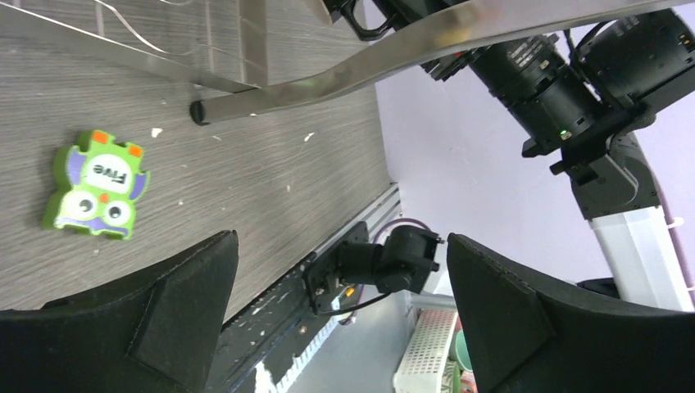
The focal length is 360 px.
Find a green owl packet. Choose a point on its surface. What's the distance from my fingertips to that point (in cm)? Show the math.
Where the fingertips would meet: at (341, 241), depth ≈ 14.9 cm
Green owl packet: at (102, 182), depth ≈ 23.7 cm
Forward = object depth - fingertip depth = 23.7 - 14.9 = 8.8 cm
Right of the fingertips ≈ -16.3 cm
Down from the fingertips ≈ -2.9 cm
Total distance = sqrt(forward^2 + right^2 + down^2) = sqrt(8.8^2 + (-16.3)^2 + (-2.9)^2) = 18.7 cm
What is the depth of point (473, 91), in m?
0.681
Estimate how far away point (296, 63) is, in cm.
47.8
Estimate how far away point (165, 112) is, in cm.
30.2
